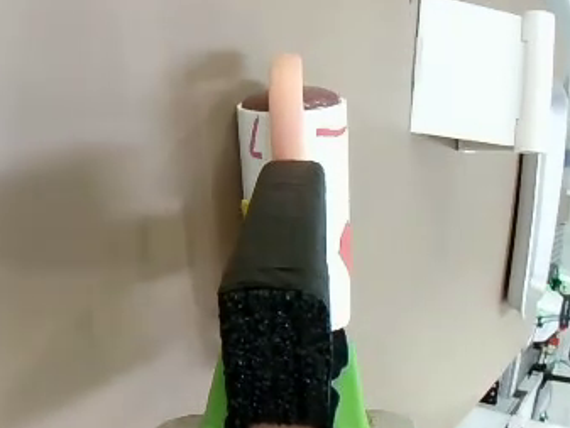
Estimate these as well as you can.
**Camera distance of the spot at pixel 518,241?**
~804mm

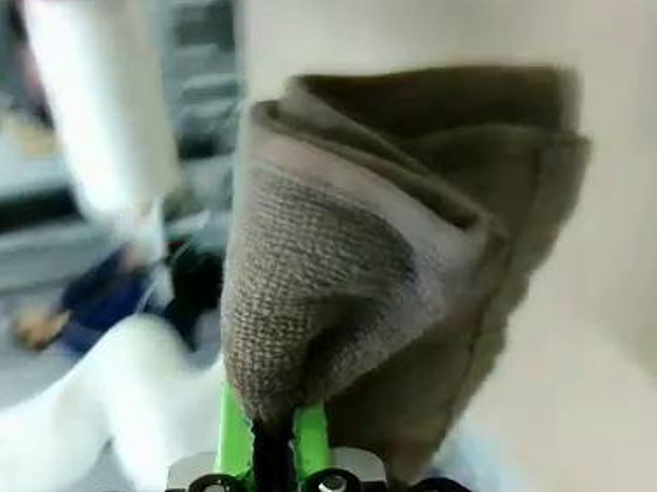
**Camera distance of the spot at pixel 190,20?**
~1978mm

